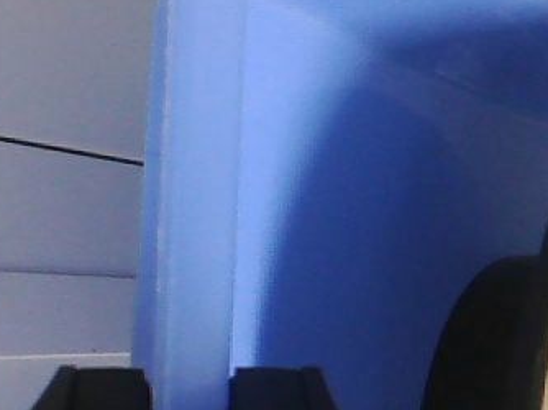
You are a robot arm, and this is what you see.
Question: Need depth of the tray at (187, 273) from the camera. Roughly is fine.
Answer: 10 cm

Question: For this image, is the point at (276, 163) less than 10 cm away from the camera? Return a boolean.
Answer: false

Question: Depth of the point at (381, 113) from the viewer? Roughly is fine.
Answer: 19 cm

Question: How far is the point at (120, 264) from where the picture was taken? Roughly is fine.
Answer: 24 cm

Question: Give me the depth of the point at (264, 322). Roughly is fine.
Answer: 17 cm

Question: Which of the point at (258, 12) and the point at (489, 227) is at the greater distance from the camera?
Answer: the point at (489, 227)

